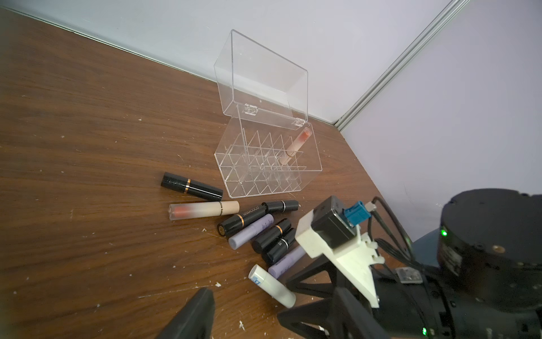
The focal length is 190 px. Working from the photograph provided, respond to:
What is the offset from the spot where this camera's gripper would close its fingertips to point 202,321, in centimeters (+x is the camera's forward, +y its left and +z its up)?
(-1.7, 2.9, -0.2)

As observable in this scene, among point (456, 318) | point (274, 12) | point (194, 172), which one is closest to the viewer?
point (456, 318)

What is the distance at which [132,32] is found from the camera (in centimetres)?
37.2

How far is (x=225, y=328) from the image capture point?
0.680 feet

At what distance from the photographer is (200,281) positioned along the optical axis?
0.219 metres

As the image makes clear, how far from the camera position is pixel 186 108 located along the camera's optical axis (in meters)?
0.366

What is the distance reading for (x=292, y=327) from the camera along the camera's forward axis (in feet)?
0.688

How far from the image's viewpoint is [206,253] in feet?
0.783

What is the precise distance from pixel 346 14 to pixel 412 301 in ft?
1.986

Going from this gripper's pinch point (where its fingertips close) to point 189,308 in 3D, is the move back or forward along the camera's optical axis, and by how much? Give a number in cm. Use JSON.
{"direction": "back", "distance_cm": 1.8}

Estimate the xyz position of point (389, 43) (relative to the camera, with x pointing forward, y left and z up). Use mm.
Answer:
(614, -380, 423)

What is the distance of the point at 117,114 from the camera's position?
0.910 ft

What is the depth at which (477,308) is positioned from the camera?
14.6cm

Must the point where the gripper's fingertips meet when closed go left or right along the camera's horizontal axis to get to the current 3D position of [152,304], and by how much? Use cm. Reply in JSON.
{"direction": "left", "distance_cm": 11.6}

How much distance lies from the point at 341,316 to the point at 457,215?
11.7 centimetres

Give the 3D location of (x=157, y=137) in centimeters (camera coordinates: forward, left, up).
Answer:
(29.3, 17.6, 6.7)

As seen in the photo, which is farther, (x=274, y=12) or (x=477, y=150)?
(x=477, y=150)

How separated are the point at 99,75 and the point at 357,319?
0.430 metres

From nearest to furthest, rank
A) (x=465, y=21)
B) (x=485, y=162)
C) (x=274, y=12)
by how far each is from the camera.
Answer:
(x=274, y=12)
(x=485, y=162)
(x=465, y=21)

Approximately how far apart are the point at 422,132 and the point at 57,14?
91.4 cm

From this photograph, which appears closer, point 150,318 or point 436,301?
point 436,301

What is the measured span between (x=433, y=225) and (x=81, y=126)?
0.846m

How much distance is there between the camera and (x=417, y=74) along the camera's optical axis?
64.6 centimetres

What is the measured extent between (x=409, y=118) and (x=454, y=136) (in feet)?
0.451

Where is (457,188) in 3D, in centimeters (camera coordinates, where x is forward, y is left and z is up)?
(55.8, -54.6, -1.0)

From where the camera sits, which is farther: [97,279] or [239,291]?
[239,291]

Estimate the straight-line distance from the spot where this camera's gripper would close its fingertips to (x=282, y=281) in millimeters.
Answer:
203
